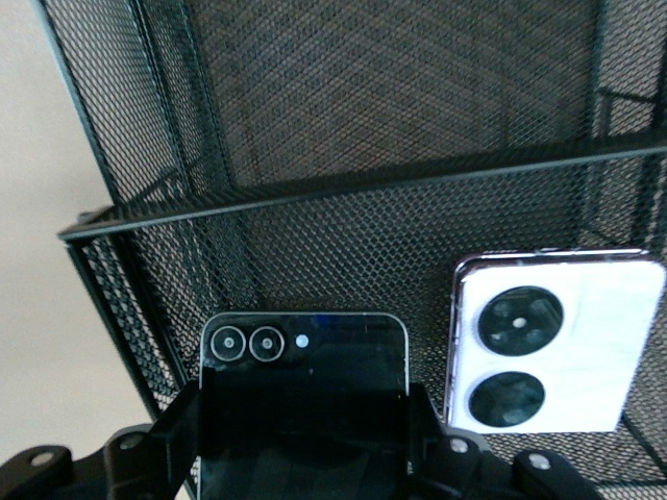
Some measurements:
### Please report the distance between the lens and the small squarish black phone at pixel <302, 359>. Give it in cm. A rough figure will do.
14cm.

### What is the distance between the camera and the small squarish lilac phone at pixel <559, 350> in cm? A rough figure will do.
16cm.

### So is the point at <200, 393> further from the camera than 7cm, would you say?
Yes.

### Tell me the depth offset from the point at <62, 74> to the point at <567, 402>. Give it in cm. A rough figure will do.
4cm.

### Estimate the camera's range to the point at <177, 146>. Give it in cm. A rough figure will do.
21cm.

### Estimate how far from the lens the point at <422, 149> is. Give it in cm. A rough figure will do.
27cm.

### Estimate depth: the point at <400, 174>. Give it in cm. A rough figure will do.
13cm.

